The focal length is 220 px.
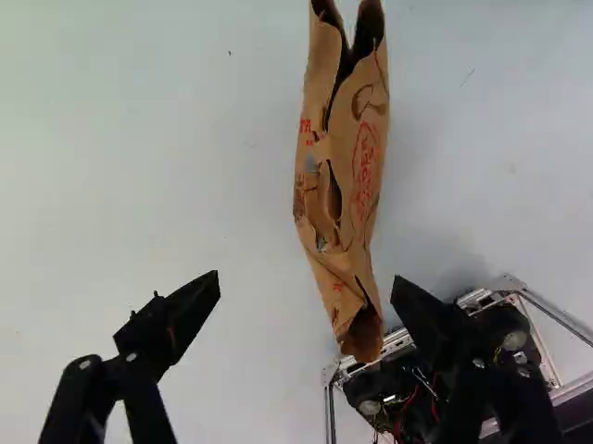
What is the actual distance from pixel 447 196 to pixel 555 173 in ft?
0.823

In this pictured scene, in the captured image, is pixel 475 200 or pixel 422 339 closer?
pixel 422 339

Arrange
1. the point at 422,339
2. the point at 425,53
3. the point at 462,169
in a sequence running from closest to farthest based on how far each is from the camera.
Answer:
the point at 422,339
the point at 425,53
the point at 462,169

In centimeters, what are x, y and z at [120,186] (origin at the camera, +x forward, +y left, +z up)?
(56.8, 47.7, 11.4)

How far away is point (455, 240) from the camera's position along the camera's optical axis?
0.558 m

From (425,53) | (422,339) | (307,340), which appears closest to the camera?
(422,339)

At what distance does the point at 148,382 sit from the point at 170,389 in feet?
3.156

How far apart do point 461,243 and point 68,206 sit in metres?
1.057

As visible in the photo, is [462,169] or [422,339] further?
[462,169]

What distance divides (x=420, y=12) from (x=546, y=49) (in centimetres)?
27.6

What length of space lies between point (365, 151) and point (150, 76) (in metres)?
0.518

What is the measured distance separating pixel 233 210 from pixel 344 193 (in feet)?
1.321

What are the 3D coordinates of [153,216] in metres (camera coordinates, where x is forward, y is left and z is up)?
(0.589, 0.405, 0.036)

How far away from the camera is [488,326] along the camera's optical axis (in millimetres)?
489

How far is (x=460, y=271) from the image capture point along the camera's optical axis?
58.0 cm

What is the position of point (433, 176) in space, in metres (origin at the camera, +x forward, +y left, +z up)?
(0.516, -0.301, 0.127)

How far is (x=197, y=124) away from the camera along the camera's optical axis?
51.3 centimetres

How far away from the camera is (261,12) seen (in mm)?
442

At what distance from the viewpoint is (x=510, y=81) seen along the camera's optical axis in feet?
1.474

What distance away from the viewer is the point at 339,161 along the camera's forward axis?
0.752ft

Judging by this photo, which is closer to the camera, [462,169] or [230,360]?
[462,169]

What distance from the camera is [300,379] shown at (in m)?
0.732

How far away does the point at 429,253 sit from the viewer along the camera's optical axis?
0.572 metres
